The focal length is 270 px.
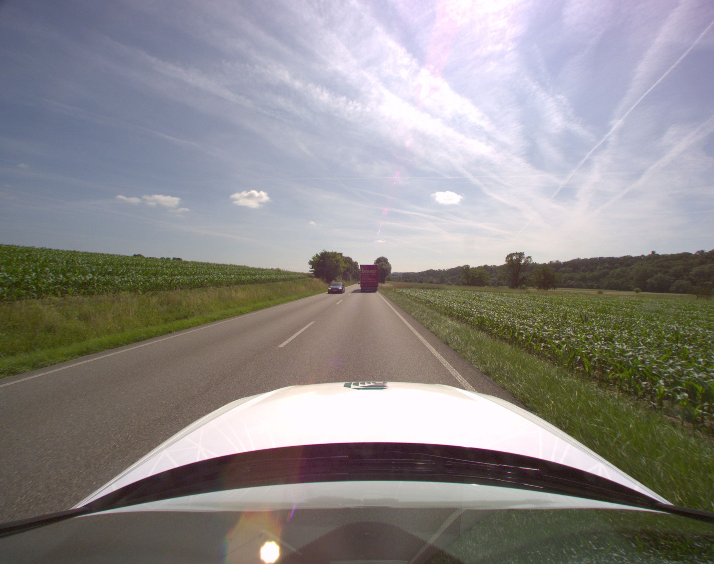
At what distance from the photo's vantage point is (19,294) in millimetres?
8728

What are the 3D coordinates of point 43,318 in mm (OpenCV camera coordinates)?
(-9011, 1054, 7561)

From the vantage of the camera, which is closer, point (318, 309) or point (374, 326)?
point (374, 326)

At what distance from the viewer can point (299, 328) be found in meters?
8.75

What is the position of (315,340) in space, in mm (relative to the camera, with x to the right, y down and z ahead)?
(-1214, 1533, 6952)

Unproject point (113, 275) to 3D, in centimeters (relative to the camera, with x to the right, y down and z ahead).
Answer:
(-1340, -25, 1442)

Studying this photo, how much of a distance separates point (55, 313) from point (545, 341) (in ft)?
47.9

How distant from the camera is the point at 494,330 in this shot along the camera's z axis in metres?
10.1

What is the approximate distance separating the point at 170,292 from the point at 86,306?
579 cm

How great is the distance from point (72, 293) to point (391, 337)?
12.5 meters

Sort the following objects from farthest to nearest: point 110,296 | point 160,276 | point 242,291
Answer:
1. point 242,291
2. point 160,276
3. point 110,296

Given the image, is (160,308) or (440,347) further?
(160,308)

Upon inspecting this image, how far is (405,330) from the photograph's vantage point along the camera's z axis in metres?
8.31

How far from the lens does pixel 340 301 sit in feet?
67.0

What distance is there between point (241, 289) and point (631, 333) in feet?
73.8

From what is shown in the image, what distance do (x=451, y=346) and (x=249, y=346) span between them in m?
4.82

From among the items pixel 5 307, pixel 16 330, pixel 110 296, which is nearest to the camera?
pixel 16 330

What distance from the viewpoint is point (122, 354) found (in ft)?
19.0

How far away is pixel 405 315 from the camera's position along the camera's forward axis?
461 inches

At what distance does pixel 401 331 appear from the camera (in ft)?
26.5

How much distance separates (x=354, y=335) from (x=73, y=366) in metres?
5.78

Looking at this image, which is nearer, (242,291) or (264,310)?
(264,310)

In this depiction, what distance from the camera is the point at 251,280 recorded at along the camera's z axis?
2799cm
